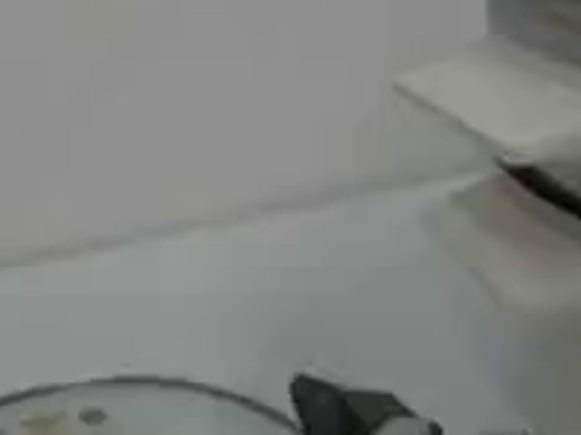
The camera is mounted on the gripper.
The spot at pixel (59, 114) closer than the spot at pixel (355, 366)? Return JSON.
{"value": false}
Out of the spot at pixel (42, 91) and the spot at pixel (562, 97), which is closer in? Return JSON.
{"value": "spot at pixel (562, 97)"}
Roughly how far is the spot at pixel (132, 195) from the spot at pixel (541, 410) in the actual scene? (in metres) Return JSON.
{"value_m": 0.330}
